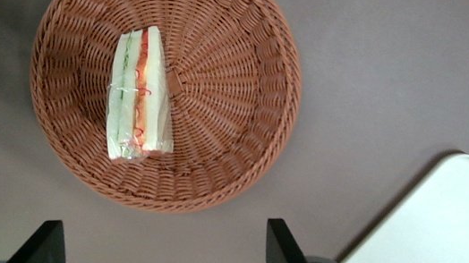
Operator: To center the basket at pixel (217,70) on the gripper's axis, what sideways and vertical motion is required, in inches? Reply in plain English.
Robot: The sideways and vertical offset from the gripper's axis to the basket at pixel (217,70) is 0.9 in right and 2.3 in up.
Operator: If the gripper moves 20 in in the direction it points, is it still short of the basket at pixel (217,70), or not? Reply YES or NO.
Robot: NO
